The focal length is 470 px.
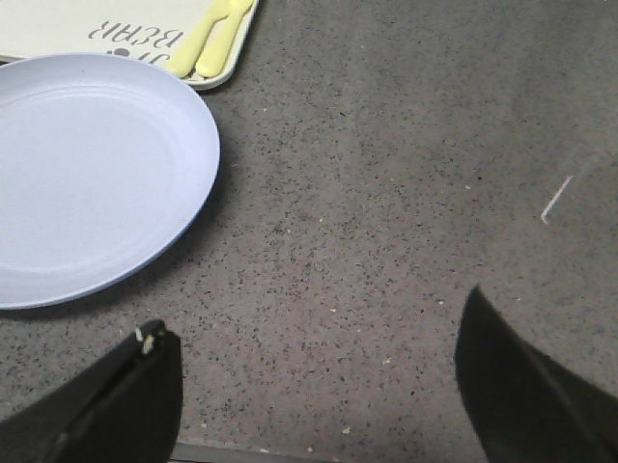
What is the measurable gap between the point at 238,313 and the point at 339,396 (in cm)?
8.0

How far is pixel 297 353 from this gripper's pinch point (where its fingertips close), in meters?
0.181

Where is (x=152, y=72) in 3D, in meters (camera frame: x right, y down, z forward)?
(-0.124, -0.119, 0.385)

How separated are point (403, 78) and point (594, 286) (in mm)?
238

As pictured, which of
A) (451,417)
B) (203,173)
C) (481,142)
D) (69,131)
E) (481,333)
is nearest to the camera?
(481,333)

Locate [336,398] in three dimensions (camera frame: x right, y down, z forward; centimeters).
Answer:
(1.8, 10.4, 27.7)

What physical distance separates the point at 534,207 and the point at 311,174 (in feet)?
0.567

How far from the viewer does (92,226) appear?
0.331 metres

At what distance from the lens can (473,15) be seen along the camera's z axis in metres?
0.510

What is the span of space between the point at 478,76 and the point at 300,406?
34.5cm

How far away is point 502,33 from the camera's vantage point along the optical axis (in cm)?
49.6

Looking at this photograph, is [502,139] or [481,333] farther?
[502,139]

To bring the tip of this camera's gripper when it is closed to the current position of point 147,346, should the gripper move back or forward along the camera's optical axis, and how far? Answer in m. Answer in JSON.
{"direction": "back", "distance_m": 0.019}

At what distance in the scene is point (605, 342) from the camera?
0.307 metres

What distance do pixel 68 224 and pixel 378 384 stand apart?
0.233m

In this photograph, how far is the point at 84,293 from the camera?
27.5 cm

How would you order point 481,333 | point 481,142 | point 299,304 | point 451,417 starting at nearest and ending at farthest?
point 481,333 < point 451,417 < point 299,304 < point 481,142

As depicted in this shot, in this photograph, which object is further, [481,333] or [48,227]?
[48,227]

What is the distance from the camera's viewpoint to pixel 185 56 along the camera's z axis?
1.412 ft

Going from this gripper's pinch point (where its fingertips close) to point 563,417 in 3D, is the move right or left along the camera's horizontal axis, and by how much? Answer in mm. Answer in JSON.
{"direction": "right", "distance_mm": 35}

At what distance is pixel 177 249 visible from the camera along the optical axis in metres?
0.329

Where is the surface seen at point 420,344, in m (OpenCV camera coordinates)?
(0.072, 0.078, 0.299)

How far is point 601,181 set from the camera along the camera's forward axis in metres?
0.385

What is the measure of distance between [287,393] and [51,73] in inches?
12.40

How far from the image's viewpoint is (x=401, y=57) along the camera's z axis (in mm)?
463

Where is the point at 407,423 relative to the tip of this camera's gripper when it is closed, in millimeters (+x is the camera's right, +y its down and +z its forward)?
(54, 84, 155)

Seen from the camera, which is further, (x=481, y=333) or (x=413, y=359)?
(x=413, y=359)
